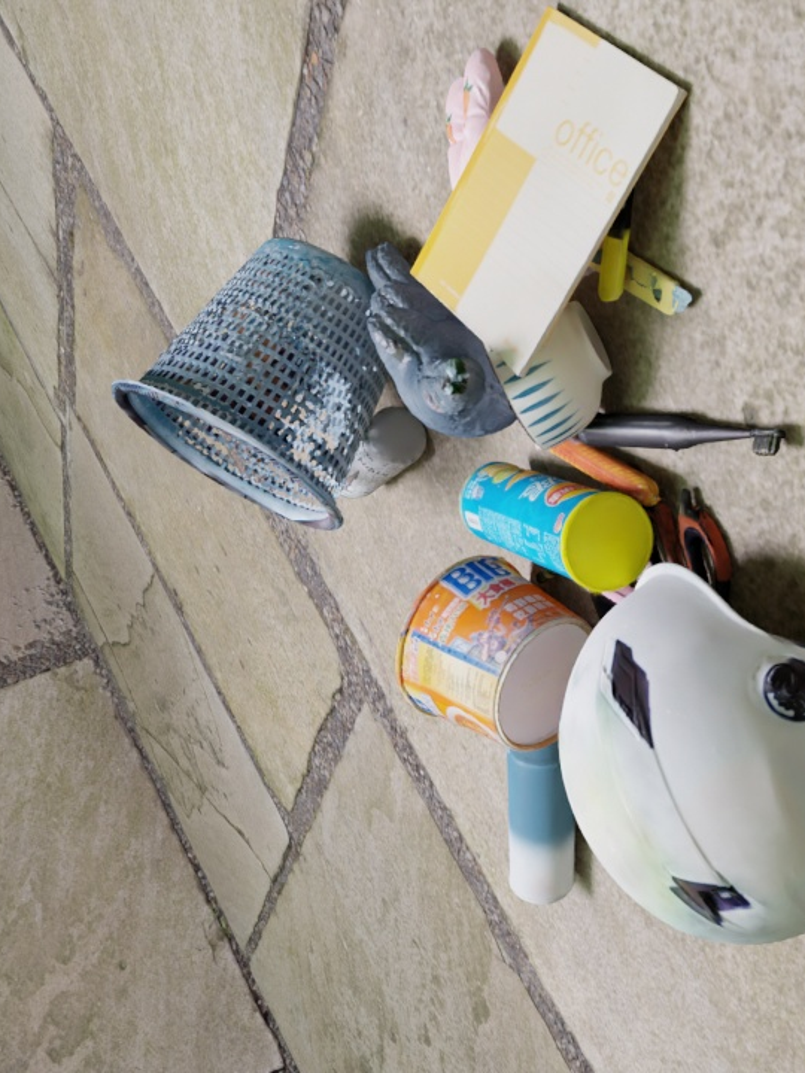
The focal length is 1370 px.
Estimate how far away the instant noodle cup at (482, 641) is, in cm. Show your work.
Edge pixels: (405, 622), (565, 688)
Real span parallel to the image plane: about 14.5 cm
Apparent span = sqrt((565 - 405)^2 + (688 - 622)^2) = 173 px
Depth = focal length * real span / apparent span = 1370 * 14.5 / 173 = 114.8 cm
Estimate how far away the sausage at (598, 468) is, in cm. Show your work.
Edge pixels: (557, 444), (660, 497)
Real span parallel to the image plane: about 8.7 cm
Apparent span = sqrt((660 - 557)^2 + (497 - 444)^2) = 116 px
Depth = focal length * real span / apparent span = 1370 * 8.7 / 116 = 102.7 cm
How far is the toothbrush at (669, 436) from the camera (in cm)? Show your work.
Edge pixels: (587, 427), (785, 437)
Real span parallel to the image plane: about 13.6 cm
Apparent span = sqrt((785 - 587)^2 + (437 - 427)^2) = 198 px
Depth = focal length * real span / apparent span = 1370 * 13.6 / 198 = 94.1 cm
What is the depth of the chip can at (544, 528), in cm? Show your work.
Edge pixels: (469, 476), (648, 563)
Real span parallel to the image plane: about 15.2 cm
Apparent span = sqrt((648 - 469)^2 + (563 - 476)^2) = 199 px
Depth = focal length * real span / apparent span = 1370 * 15.2 / 199 = 104.6 cm
